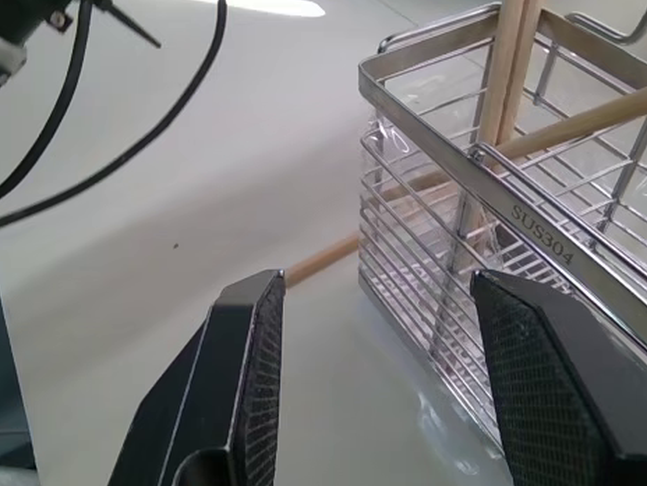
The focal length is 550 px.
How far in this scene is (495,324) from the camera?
3.68 inches

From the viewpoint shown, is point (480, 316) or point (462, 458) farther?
point (462, 458)

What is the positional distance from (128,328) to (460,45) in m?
0.221

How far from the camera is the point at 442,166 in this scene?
18.5 cm

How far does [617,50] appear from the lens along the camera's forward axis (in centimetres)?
20.6

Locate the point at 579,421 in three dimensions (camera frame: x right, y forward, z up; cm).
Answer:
(2.9, 6.3, -2.0)

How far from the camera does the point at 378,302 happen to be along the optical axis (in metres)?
0.308

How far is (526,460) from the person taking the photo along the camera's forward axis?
7.9 centimetres

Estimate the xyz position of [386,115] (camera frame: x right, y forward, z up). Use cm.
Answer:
(2.4, 20.7, 4.8)

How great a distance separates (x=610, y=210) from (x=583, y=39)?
0.270ft

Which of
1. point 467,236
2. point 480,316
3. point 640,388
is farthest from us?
point 467,236

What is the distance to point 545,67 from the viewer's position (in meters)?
0.249

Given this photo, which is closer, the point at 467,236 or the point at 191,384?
the point at 191,384

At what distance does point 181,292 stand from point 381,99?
17.1 cm

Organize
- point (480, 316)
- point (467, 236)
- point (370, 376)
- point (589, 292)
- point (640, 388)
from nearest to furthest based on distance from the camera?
point (640, 388) → point (480, 316) → point (589, 292) → point (467, 236) → point (370, 376)

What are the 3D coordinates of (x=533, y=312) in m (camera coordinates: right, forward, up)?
(0.029, 0.078, -0.010)

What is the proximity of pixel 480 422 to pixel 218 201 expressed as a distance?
8.32 inches

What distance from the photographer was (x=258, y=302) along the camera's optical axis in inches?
3.17

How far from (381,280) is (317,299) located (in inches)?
1.52

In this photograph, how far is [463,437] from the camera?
0.256m

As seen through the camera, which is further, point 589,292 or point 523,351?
point 589,292

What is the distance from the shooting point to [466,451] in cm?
25.1

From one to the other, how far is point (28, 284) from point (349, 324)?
0.641ft
